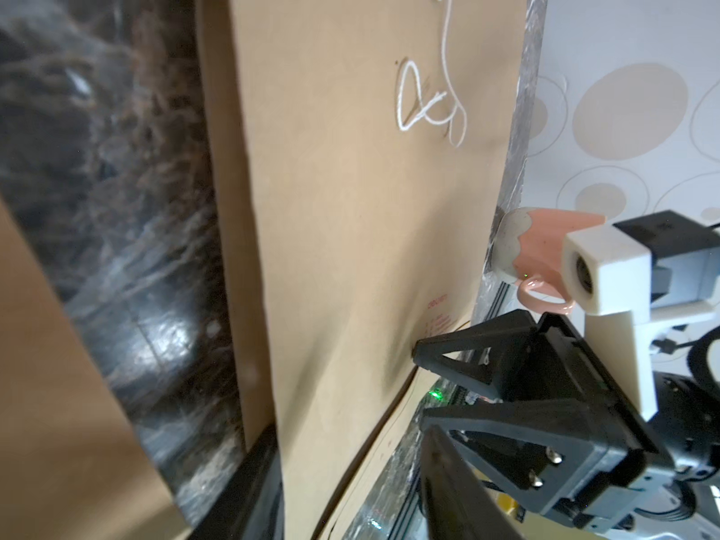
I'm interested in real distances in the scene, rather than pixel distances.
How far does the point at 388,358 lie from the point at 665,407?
0.157m

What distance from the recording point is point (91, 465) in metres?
0.061

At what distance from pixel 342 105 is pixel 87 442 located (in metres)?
0.096

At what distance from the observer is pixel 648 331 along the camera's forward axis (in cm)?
13.7

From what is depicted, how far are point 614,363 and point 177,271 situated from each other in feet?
0.677

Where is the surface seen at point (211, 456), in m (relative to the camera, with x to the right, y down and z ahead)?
(-0.045, 0.053, 0.090)

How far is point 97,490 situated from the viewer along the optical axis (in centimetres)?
6.3

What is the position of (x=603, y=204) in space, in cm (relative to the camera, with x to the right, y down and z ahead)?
(35.2, -8.9, 44.6)

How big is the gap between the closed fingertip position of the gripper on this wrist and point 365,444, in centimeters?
9.1

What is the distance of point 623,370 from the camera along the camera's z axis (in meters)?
0.158

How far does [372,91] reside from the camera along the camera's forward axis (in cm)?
9.9

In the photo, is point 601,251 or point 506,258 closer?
point 601,251

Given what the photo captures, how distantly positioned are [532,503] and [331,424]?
12.2 centimetres

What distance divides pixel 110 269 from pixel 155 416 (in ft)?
0.121

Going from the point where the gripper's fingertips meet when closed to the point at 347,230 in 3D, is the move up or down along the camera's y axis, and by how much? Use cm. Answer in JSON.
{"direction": "up", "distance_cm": 6.4}

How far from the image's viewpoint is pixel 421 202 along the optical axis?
0.155m

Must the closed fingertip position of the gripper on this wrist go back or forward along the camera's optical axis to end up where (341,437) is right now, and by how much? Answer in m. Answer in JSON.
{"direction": "forward", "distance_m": 0.054}

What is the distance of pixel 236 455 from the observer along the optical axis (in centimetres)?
9.8

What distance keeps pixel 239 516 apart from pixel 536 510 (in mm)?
176

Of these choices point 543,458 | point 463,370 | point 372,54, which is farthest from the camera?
point 463,370

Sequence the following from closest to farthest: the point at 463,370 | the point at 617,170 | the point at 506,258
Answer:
the point at 463,370 < the point at 506,258 < the point at 617,170

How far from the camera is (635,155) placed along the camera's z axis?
1.301ft

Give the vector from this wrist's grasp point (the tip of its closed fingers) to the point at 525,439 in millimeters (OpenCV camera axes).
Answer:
(85, 29, 57)

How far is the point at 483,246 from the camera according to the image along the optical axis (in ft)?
0.966

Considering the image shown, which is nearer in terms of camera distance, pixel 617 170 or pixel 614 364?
pixel 614 364

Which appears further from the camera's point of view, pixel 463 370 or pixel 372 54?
pixel 463 370

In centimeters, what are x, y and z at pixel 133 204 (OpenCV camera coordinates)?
(-4.6, -1.3, 6.1)
